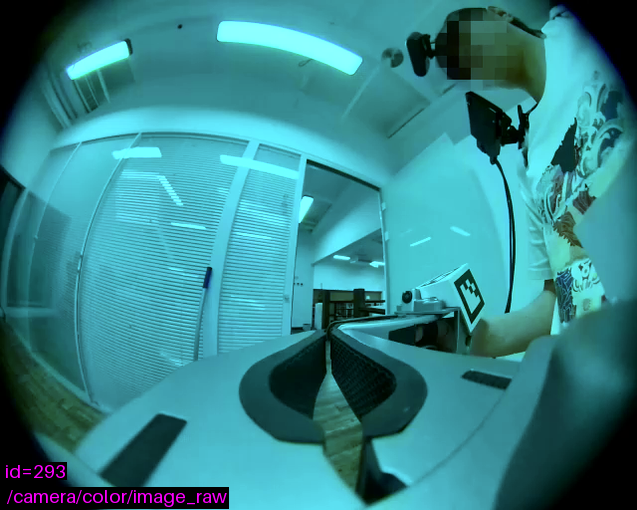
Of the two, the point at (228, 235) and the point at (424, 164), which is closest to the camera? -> point at (228, 235)
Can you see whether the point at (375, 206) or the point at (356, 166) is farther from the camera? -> point at (375, 206)
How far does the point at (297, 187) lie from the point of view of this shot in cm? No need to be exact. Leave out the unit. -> 119
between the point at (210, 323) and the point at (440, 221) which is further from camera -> point at (440, 221)
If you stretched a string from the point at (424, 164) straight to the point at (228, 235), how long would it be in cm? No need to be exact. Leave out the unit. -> 174
